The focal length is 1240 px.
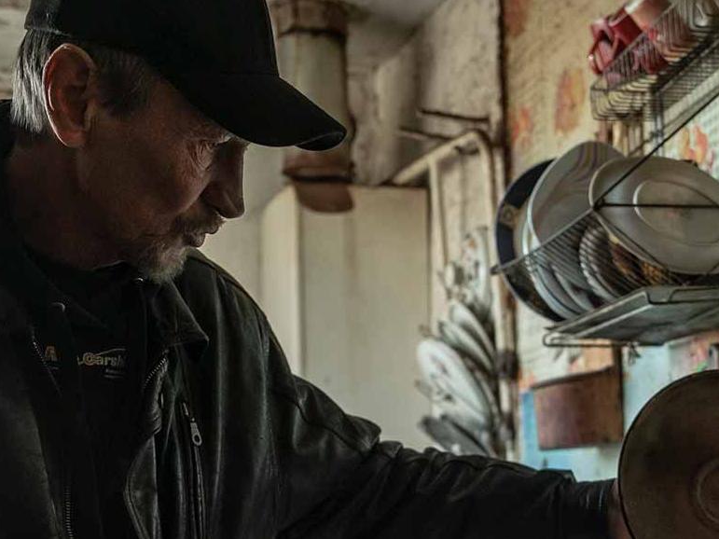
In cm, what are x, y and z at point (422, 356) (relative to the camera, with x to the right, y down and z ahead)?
(15, 21, 295)

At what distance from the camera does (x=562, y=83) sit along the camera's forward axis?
2569mm

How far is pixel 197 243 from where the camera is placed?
1233mm

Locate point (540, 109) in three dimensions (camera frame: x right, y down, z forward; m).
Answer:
(0.39, -0.35, 2.69)

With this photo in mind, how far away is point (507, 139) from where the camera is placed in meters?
2.88

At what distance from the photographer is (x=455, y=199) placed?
10.4ft

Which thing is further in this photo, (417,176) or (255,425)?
(417,176)

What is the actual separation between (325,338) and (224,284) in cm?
176

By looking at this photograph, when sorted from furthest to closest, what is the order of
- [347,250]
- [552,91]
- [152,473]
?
[347,250], [552,91], [152,473]

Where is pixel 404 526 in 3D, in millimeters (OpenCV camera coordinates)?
(50, 288, 1395)

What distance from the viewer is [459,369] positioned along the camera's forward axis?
2.84 meters

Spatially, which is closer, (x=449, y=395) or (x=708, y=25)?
(x=708, y=25)

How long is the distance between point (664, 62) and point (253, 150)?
196 centimetres

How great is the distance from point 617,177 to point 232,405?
0.80 m

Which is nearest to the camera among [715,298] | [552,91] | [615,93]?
[715,298]

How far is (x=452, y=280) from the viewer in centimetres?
306

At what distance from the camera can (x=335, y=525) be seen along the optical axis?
4.59ft

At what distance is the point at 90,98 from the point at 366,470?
524mm

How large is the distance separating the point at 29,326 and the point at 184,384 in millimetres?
208

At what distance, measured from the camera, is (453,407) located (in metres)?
2.90

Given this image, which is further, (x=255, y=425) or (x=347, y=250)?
(x=347, y=250)

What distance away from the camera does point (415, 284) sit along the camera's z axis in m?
3.29

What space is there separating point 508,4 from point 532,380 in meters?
0.88
